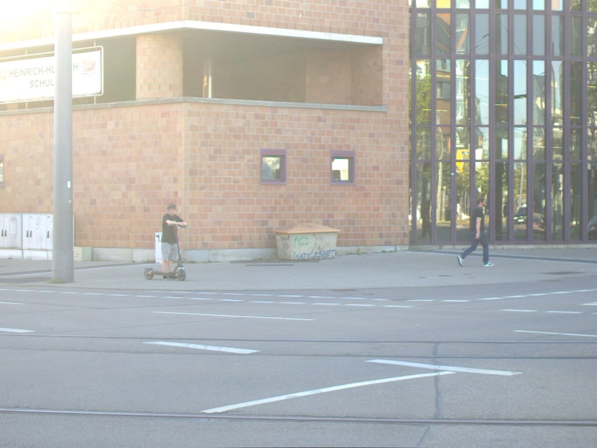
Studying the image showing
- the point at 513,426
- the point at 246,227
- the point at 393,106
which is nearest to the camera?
the point at 513,426

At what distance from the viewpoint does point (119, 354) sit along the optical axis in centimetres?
1295

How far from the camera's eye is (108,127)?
122ft

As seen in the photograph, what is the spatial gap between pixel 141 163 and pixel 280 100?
14.2 feet

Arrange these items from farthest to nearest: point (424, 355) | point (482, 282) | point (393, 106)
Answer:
point (393, 106) → point (482, 282) → point (424, 355)

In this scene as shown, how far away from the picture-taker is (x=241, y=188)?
3571cm

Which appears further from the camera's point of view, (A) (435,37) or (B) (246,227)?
(A) (435,37)

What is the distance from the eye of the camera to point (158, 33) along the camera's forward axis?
119 feet

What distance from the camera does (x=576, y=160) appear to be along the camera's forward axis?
131ft

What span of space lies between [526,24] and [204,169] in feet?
38.6

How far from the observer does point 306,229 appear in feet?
116

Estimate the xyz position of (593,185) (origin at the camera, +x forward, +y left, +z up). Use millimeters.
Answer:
(40309, -9315, 1214)

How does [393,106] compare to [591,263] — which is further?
[393,106]

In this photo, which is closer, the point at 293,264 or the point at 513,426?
the point at 513,426

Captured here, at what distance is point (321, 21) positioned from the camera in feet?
122

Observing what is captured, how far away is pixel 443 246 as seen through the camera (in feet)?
130

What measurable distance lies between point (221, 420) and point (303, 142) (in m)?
28.1

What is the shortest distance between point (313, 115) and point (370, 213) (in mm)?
3477

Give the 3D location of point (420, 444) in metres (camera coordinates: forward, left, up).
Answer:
(8.28, -0.79, -1.42)

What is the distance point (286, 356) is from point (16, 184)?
28.7 metres

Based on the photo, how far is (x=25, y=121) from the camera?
39.8 m

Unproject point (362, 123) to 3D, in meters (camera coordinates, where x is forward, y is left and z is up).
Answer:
(37.89, -1.91, 2.96)

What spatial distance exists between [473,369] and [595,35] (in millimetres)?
30476
